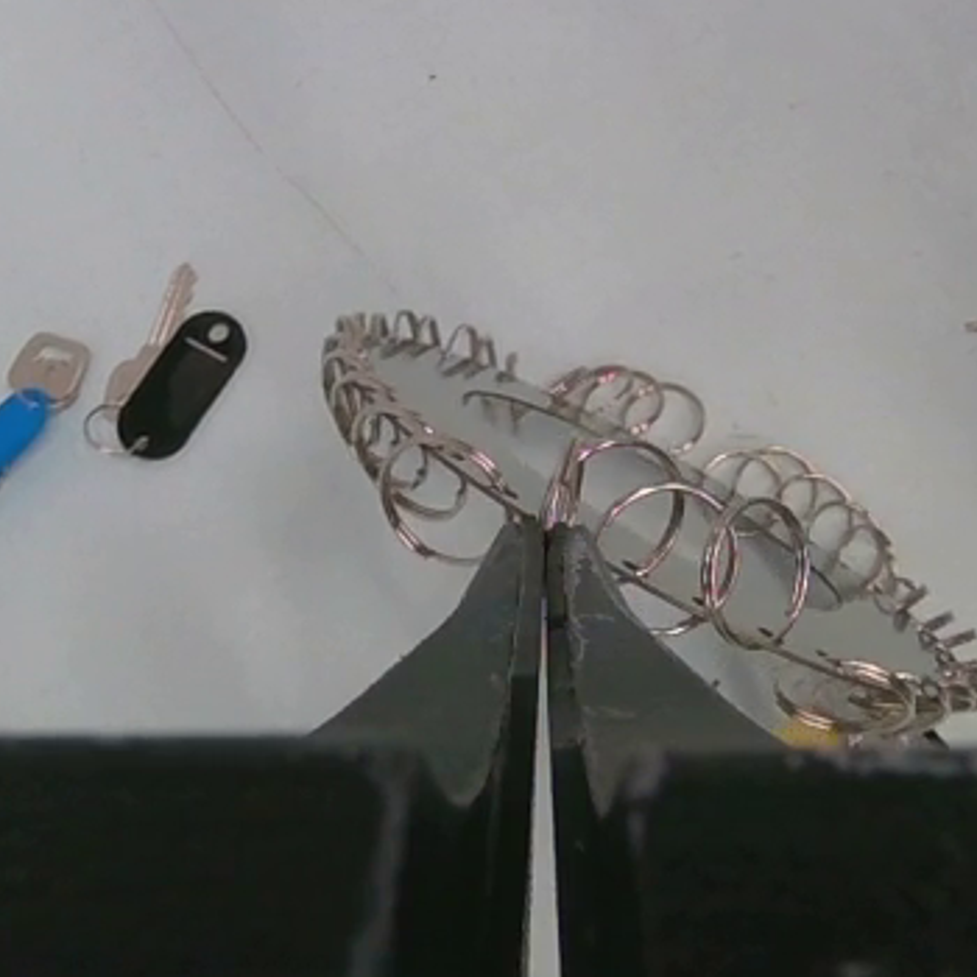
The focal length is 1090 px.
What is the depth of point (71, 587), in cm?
30.1
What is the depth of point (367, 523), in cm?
29.8
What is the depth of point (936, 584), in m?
0.272
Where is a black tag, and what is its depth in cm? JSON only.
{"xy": [207, 344], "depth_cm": 32.1}
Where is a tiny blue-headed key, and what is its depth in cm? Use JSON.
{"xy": [48, 372], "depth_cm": 32.5}
